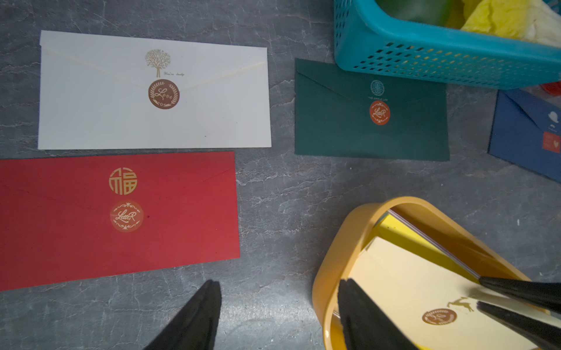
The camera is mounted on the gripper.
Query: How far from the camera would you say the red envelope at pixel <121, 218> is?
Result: around 19.5 centimeters
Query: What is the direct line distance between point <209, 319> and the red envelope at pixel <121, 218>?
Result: around 17.2 centimeters
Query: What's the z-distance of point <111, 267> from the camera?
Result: around 19.2 centimeters
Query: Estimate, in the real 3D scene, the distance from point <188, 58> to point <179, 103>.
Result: around 4.8 centimeters
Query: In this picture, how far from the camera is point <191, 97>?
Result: around 21.3 centimeters
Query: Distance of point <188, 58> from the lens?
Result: around 21.5 centimeters
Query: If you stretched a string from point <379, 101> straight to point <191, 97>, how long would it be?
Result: around 23.0 centimeters
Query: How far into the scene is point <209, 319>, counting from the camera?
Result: around 8.1 centimeters
